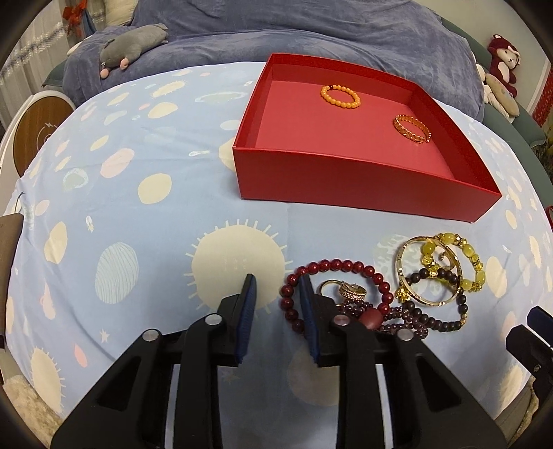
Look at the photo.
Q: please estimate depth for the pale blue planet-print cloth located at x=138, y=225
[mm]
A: Looking through the camera, the pale blue planet-print cloth located at x=138, y=225 is about 144 mm away.
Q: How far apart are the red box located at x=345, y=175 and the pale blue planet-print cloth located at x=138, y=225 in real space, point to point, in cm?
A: distance from the red box located at x=345, y=175 to the pale blue planet-print cloth located at x=138, y=225 is roughly 15.7 cm
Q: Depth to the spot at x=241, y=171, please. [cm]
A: The spot at x=241, y=171 appears at a camera distance of 13.1 cm.
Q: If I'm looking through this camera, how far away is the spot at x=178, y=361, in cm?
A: Relative to the camera, the spot at x=178, y=361 sits at a depth of 6.4 cm.
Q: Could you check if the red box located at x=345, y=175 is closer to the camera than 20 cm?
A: yes
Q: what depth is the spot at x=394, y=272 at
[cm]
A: The range from the camera to the spot at x=394, y=272 is 13.3 cm.
